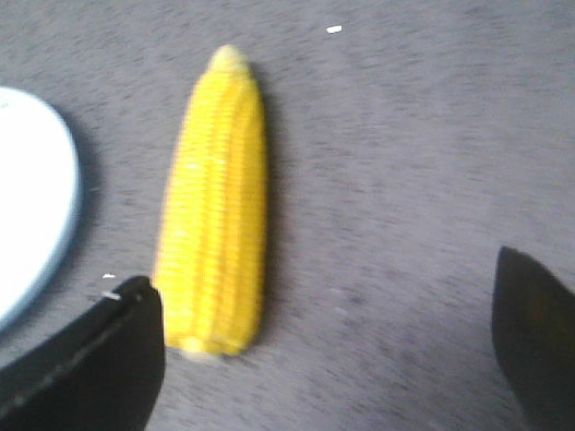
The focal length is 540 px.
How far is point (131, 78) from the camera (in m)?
0.376
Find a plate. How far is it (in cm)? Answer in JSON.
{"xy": [26, 163], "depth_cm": 34.4}
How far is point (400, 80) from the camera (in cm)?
34.1
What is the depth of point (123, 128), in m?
0.355
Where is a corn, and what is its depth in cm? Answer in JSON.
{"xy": [208, 270], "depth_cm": 24.7}
